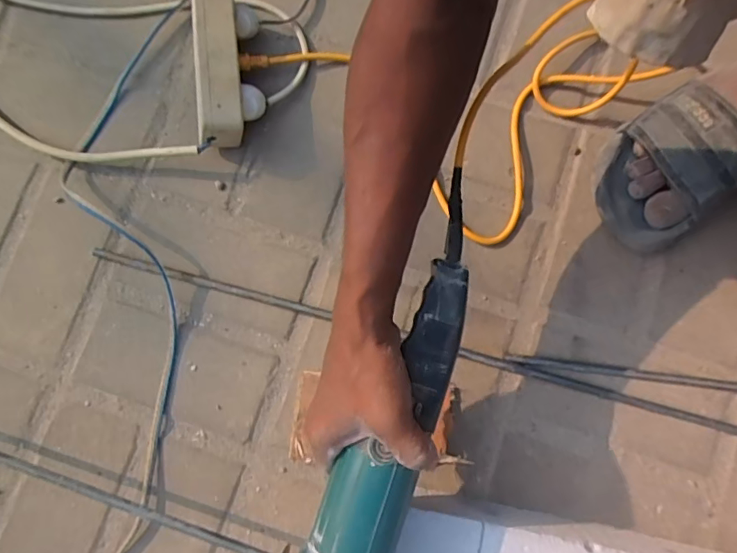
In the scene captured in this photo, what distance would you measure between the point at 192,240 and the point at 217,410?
17.3 cm

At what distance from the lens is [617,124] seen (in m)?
0.528

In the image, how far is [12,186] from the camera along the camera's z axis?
20.86 inches

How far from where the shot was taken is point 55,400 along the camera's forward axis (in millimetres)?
497

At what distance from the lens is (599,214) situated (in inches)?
20.31

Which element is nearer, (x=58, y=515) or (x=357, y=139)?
(x=357, y=139)

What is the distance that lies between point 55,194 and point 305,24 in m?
0.321

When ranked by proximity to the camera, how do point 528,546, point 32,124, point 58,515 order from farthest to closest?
point 32,124 > point 58,515 > point 528,546

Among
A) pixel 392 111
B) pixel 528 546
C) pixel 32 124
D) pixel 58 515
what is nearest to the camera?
pixel 392 111

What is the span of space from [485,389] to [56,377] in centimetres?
42.5

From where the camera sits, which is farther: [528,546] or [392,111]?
[528,546]

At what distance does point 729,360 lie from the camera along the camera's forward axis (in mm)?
497

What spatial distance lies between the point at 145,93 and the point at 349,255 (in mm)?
355

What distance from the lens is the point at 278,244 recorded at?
524mm

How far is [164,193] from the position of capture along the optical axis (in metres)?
0.528

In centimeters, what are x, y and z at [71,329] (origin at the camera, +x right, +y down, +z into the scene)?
(-29.8, 5.3, 50.8)

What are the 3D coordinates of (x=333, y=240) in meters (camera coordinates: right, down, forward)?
(-0.037, -0.037, 0.526)

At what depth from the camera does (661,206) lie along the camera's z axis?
485 mm

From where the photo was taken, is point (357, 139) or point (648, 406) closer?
point (357, 139)

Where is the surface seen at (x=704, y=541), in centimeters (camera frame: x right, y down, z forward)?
(31.2, 24.6, 47.6)

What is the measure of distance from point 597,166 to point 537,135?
69mm

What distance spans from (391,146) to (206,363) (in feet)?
1.006

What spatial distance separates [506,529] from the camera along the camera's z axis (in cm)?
41.3
